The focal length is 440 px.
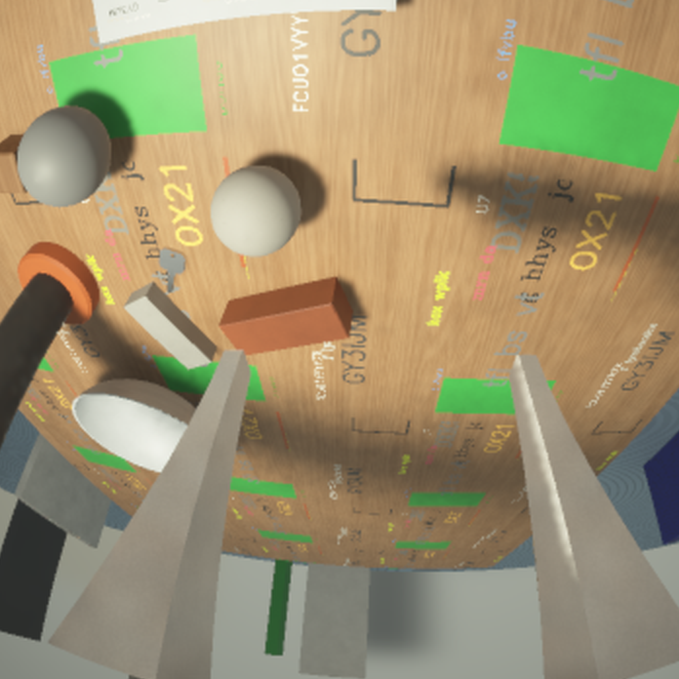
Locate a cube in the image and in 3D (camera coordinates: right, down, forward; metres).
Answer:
[6, 166], at (-0.246, -0.116, 0.237)

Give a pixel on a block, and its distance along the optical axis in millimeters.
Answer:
(287,317), 324 millimeters

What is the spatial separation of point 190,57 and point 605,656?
313mm

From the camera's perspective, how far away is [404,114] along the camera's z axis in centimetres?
22.9

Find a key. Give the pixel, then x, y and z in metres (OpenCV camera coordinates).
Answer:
[172, 264], at (-0.136, -0.058, 0.334)

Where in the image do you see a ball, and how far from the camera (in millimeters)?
[256, 211], 233 millimeters

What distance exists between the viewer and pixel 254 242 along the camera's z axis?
24.4 centimetres

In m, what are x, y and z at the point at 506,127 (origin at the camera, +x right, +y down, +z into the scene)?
(0.098, -0.126, 0.225)

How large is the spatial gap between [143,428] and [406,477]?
1.210 ft

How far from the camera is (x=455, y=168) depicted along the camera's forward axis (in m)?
0.252

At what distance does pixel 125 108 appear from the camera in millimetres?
238

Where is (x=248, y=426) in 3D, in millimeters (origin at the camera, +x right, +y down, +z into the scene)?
(-112, 107, 525)

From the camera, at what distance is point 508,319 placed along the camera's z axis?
34.5cm

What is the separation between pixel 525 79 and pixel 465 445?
0.424 m

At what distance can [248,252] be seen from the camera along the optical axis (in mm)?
253

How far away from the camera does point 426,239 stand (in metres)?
0.295

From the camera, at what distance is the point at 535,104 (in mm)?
210
